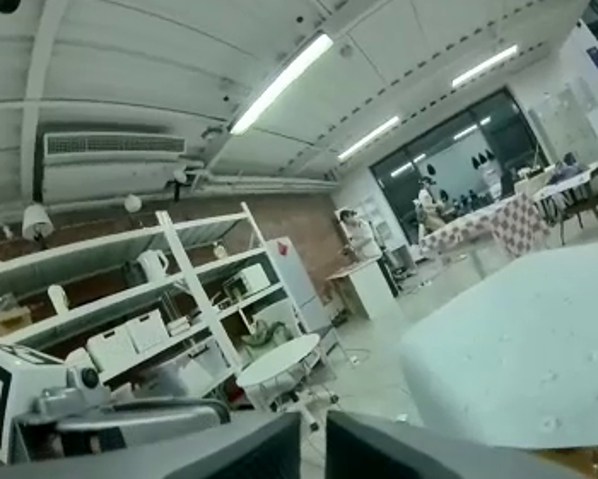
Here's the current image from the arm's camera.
depth to the spot at [381, 366]: 1.88 meters
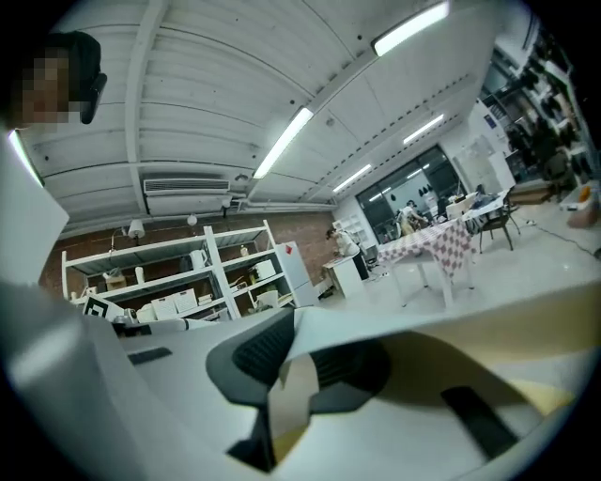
depth to the spot at [304, 246]: 3.82 meters
